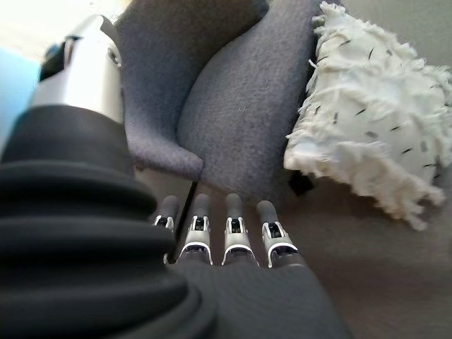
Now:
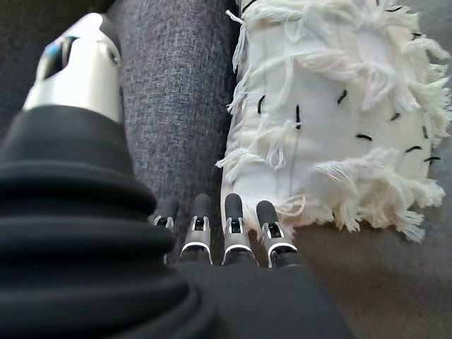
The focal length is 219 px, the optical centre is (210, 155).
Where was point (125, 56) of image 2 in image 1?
[241, 75]
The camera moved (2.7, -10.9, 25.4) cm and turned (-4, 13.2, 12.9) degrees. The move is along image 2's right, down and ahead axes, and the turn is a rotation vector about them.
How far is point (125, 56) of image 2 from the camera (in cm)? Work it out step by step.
Same point in image 1: (241, 75)
Lens distortion: small
With the camera's turn undone = (241, 75) rotated by (4, -13.2, -12.9) degrees = (170, 58)
Shift in x = 170 - 125 = 45 px
Pixels from centre = 170 - 210 = -40 px
Depth = (focal length × move right - pixels from centre × move ahead) / shift = (219 × 2.7 - (-40) × 25.4) / 45 = (591.3 - (-1016)) / 45 = 1607.3 / 45 = 35.7 cm
